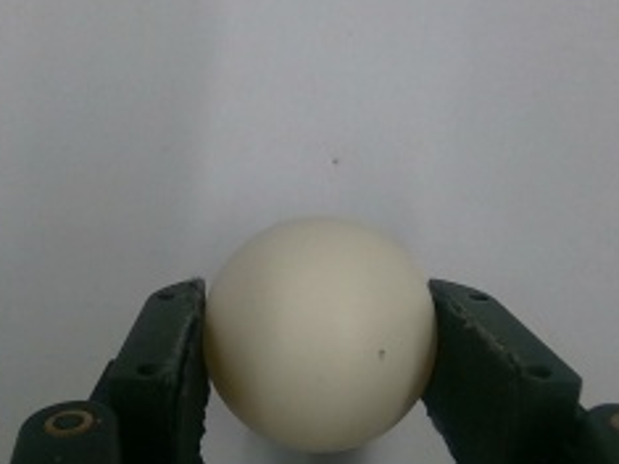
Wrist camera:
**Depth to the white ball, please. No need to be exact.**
3 inches

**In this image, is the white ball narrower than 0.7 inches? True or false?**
false

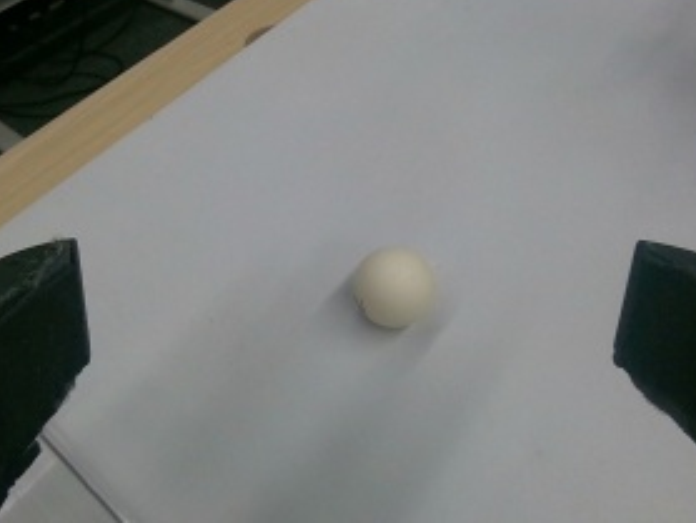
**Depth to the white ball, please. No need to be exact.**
10 inches

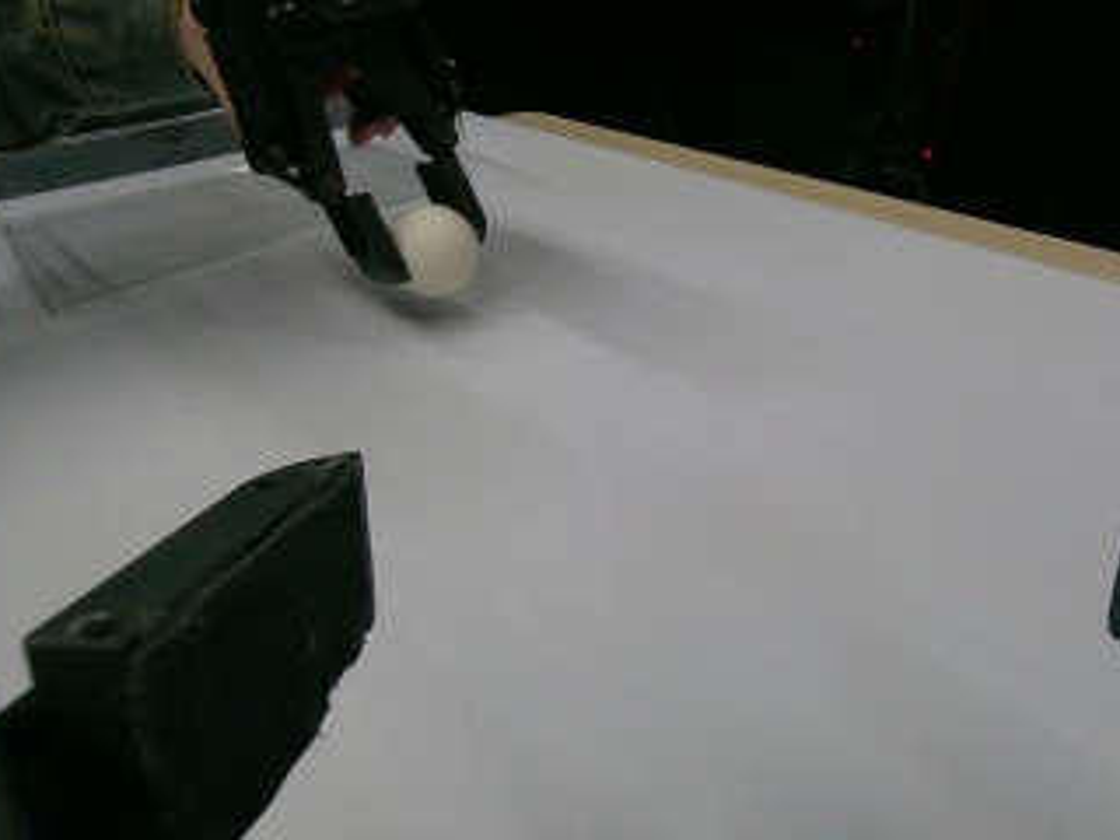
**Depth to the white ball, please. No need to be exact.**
13 inches

